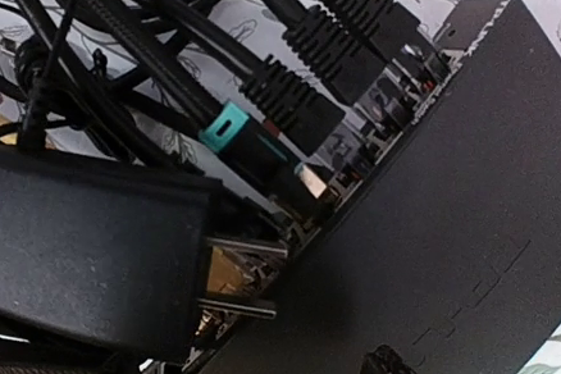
[request] If the wrist camera were rolled a full turn about its viewing axis before the shot, which side of the switch near 473,228 would the black power adapter near 77,252 appear on, left or right?
[reply] left
[request] If this image were spun half a turn, would the gripper appear right of the switch near 473,228?
[reply] yes
[request] Should the operator aim the camera further right or left to frame the black power adapter near 77,252 in the middle?
[reply] left
